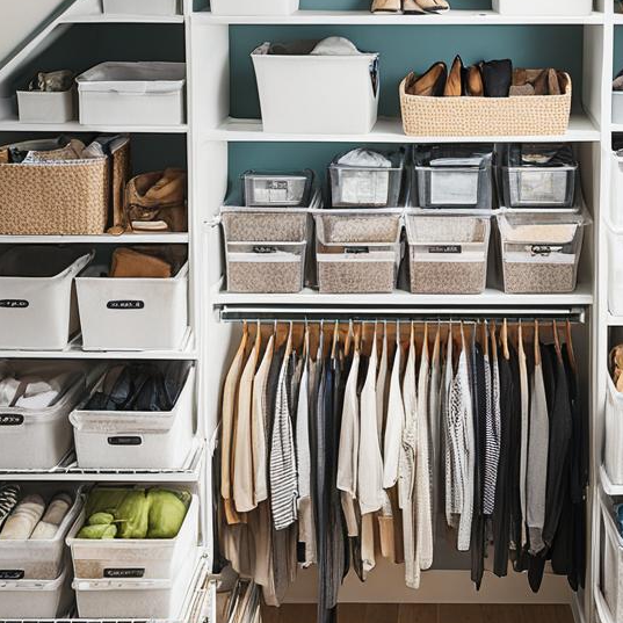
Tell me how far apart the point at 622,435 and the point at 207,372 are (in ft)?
4.28

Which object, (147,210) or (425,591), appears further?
(425,591)

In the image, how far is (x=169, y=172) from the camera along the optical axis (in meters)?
3.97

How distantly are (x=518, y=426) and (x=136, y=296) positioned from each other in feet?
4.24

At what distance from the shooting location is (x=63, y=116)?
3.82 meters

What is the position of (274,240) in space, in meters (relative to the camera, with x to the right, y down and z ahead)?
(-0.12, -0.23, 4.03)

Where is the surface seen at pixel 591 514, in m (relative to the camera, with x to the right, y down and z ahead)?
(0.92, 0.67, 4.14)

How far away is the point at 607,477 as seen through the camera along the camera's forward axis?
392 centimetres

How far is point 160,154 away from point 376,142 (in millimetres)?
742

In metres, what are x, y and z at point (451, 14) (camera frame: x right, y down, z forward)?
(0.43, -0.91, 3.81)

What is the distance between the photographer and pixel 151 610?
12.3 feet

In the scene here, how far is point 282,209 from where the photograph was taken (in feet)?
13.1

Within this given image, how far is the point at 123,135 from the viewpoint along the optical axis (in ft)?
13.1

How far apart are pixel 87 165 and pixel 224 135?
44 centimetres

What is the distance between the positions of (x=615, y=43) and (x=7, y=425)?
2.31 m

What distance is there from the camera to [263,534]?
425 centimetres

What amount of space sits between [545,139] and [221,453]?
4.80 feet

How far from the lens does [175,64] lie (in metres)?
4.03

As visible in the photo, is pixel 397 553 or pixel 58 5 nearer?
pixel 58 5

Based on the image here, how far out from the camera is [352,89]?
3.82m

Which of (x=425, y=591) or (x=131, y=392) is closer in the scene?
(x=131, y=392)
